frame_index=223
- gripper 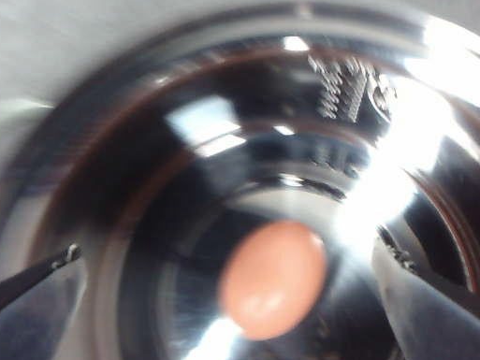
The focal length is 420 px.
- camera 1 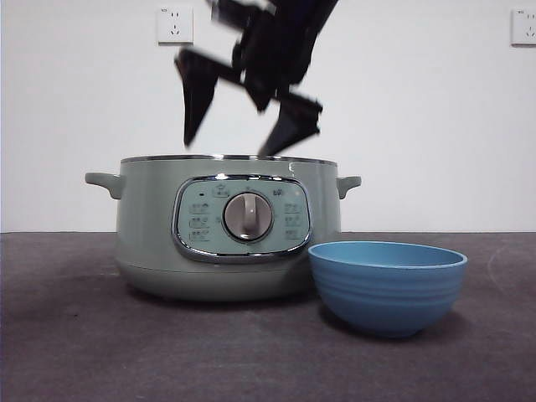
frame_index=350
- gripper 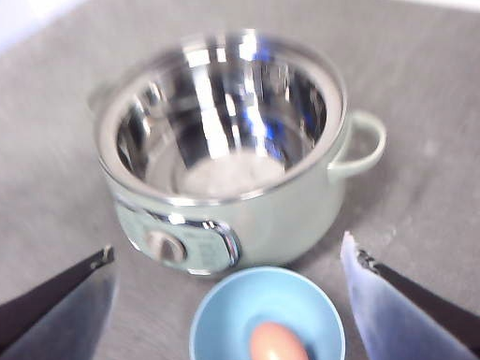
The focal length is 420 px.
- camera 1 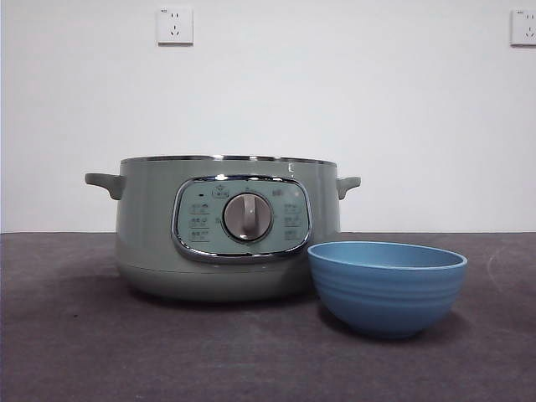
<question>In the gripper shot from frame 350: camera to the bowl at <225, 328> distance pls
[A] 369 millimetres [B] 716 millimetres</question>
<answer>A</answer>
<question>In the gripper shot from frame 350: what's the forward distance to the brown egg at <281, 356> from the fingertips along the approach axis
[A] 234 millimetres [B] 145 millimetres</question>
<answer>B</answer>
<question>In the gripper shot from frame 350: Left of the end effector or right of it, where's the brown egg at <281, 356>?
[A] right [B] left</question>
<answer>A</answer>
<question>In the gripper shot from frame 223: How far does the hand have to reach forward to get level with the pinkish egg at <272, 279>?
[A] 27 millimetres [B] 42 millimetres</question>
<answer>B</answer>
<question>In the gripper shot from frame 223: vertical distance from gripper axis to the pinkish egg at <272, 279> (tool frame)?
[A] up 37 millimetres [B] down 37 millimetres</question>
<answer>B</answer>
